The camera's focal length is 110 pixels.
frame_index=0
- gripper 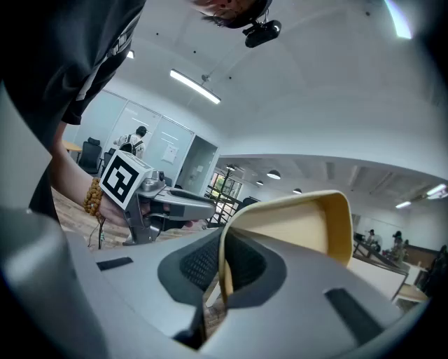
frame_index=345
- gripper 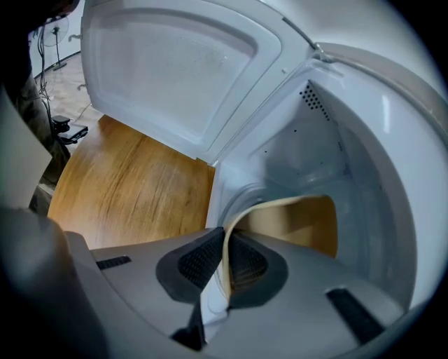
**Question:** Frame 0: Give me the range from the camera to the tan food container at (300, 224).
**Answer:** 0.4 ft

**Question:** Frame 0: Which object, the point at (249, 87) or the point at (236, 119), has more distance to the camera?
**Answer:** the point at (236, 119)

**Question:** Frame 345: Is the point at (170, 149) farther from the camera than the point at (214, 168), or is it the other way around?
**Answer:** the point at (214, 168)

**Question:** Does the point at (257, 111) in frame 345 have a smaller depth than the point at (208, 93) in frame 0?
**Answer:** yes

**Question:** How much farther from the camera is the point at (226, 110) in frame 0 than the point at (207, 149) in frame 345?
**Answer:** 9.3 ft

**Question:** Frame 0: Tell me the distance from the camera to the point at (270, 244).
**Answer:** 0.2 ft

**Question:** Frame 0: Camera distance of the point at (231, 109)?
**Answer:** 9.7 ft

